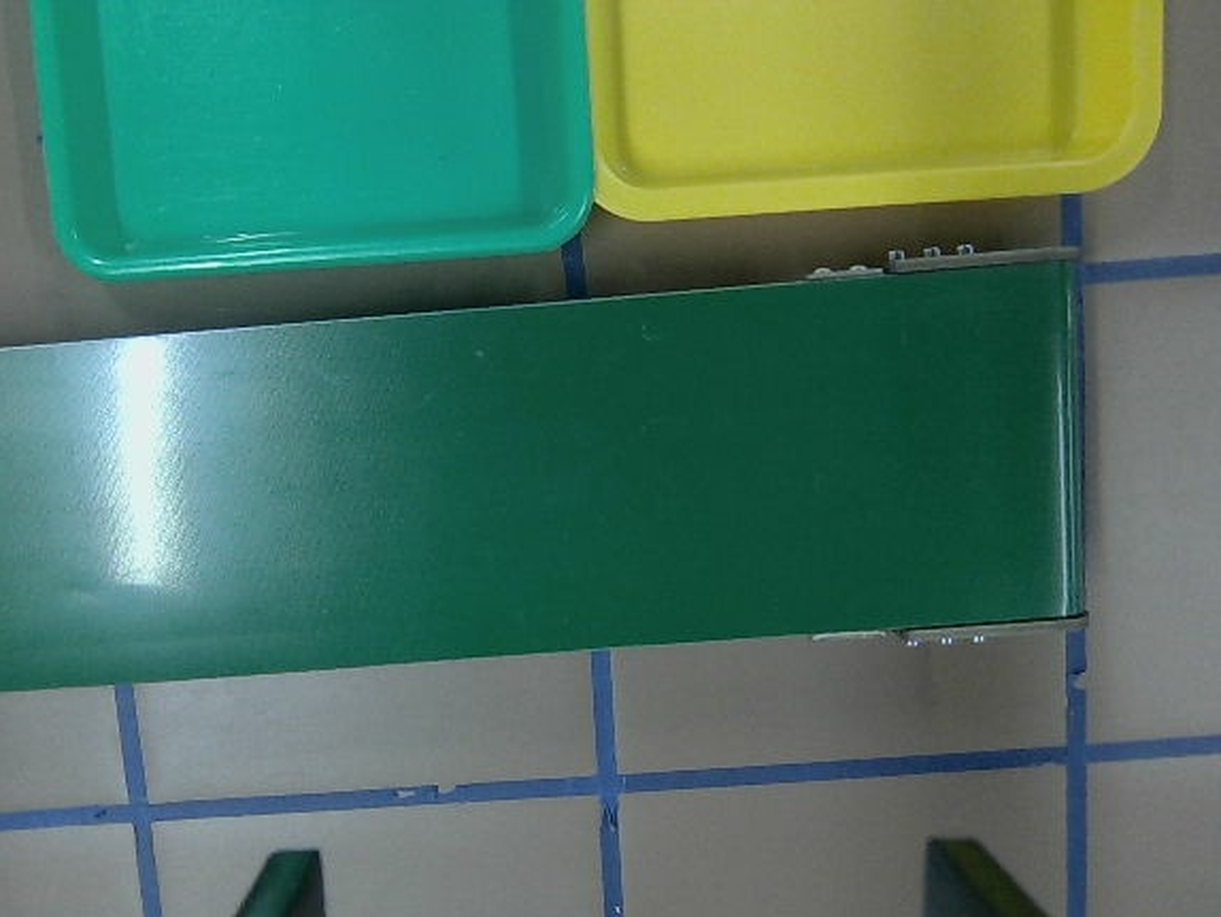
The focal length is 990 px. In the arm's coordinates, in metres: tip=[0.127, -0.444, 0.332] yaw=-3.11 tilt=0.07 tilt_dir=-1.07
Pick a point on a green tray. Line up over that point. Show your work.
Green tray: at (226, 137)
Spot straight below the gripper: (593, 611)
Gap right in the image ≈ -0.169 m
Gap up in the image ≈ 0.223 m
Image right, in the arm's axes = (cos(yaw), sin(yaw)) = (cos(-3.11), sin(-3.11)) = (-1.000, -0.032)
Image up, in the arm's axes = (-sin(yaw), cos(yaw)) = (0.032, -1.000)
Move = gap right * image right + gap up * image up = -0.169 * (-1.000, -0.032) + 0.223 * (0.032, -1.000) = (0.176, -0.218) m
New position = tip + move = (0.127, -0.444) + (0.176, -0.218) = (0.303, -0.662) m
Length of the move = sqrt(0.176^2 + (-0.218)^2) = 0.280 m
Lined up already (within 0.02 m)? 0.280 >= 0.02, so no
